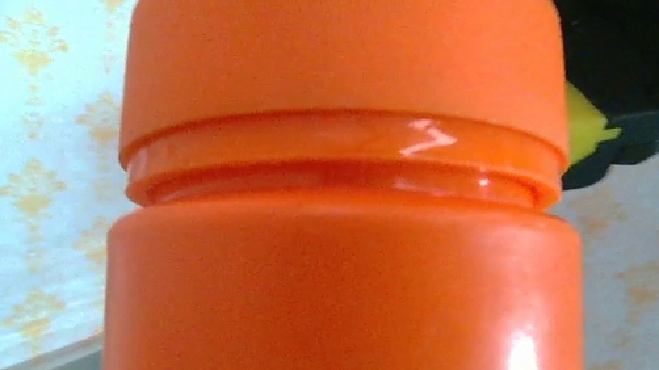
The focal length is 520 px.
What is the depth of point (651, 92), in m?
0.11
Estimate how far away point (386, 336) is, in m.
0.05
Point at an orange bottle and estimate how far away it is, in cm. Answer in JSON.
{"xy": [344, 354], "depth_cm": 4.7}
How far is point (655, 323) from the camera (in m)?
0.55
